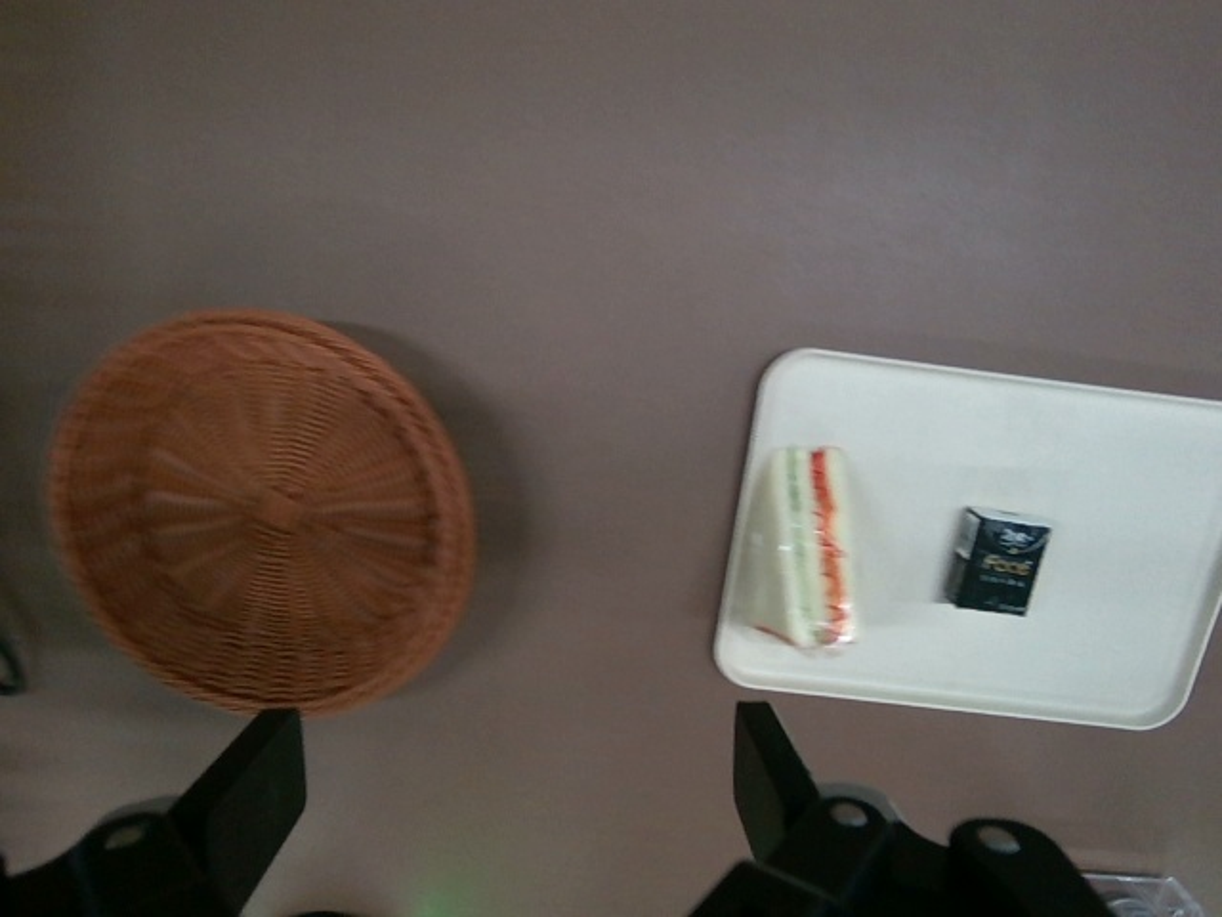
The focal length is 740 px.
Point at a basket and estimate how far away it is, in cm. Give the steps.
Pixel: (260, 514)
Opposite edges: (50, 511), (472, 511)
Span in the image = 472 - 50 = 422 px
Physical span ≈ 29.1 cm
Distance from the camera = focal length * physical span / span in the image = 740 * 29.1 / 422 = 51.0 cm
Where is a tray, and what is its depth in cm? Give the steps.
Pixel: (1070, 461)
Opposite edges: (956, 710), (998, 374)
Span in the image = sqrt((998 - 956)^2 + (710 - 374)^2) = 339 px
Physical span ≈ 26.9 cm
Distance from the camera = focal length * physical span / span in the image = 740 * 26.9 / 339 = 58.7 cm
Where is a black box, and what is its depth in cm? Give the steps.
Pixel: (999, 560)
Opposite edges: (984, 610), (1008, 513)
Span in the image = sqrt((1008 - 984)^2 + (610 - 513)^2) = 100 px
Physical span ≈ 7.4 cm
Distance from the camera = focal length * physical span / span in the image = 740 * 7.4 / 100 = 54.8 cm
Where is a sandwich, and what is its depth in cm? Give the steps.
Pixel: (806, 549)
Opposite edges: (795, 447), (795, 646)
Span in the image = 646 - 447 = 199 px
Physical span ≈ 15.7 cm
Distance from the camera = focal length * physical span / span in the image = 740 * 15.7 / 199 = 58.4 cm
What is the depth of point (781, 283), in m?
0.514
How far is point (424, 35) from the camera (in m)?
0.478
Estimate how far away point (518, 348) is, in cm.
52.7
